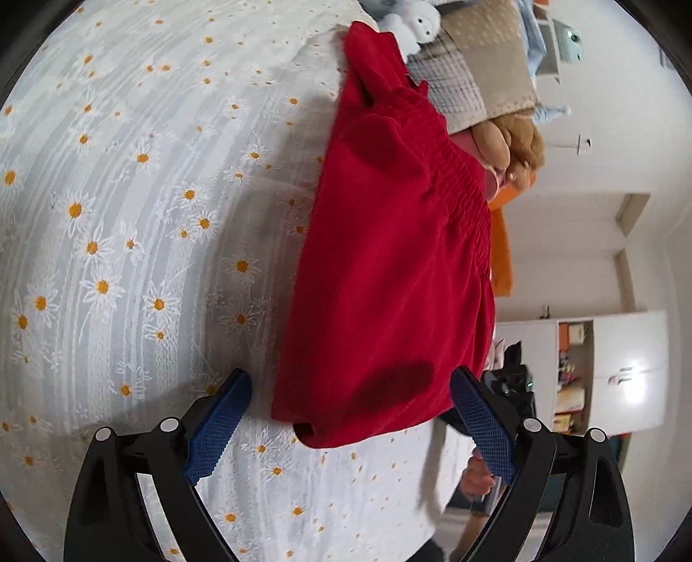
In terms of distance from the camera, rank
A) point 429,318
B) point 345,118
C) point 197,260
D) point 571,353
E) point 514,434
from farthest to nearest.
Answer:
point 571,353 → point 345,118 → point 429,318 → point 197,260 → point 514,434

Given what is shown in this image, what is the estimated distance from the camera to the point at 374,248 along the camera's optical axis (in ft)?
0.34

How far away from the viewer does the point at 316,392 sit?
91 mm

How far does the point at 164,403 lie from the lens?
76mm

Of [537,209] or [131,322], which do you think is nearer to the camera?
[131,322]

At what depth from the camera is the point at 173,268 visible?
84 mm

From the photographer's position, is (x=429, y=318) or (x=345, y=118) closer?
(x=429, y=318)

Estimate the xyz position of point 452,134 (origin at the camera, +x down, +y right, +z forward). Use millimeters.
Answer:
(-523, 328, 687)

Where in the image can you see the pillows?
[476, 64]

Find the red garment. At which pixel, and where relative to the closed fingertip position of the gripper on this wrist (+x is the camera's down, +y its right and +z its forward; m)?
(389, 268), offset (-0.047, 0.017, -0.022)

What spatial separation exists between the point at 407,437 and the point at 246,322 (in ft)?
0.71

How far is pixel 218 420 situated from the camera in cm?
7.7

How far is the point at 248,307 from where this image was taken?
4.42 inches

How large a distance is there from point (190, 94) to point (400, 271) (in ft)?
0.44

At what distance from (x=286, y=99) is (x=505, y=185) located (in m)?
0.94

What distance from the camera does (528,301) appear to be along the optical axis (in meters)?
2.12

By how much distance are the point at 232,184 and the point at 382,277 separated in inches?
3.15

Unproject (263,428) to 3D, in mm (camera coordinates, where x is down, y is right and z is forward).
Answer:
(61, -41, 110)

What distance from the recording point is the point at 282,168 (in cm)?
13.1

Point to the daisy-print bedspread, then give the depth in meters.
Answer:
(129,215), 0.069 meters
